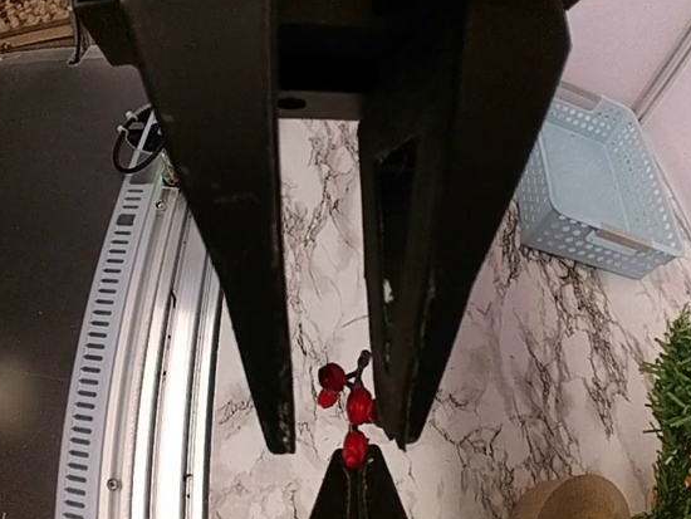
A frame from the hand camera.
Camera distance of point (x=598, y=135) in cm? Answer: 61.2 cm.
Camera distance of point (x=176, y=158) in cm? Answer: 5.1 cm.
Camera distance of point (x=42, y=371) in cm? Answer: 31.3 cm.
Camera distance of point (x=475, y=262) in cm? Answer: 6.4 cm.
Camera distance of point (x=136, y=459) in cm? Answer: 29.5 cm.
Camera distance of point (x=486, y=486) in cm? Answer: 32.8 cm.
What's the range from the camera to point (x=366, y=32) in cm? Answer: The depth is 6.6 cm.
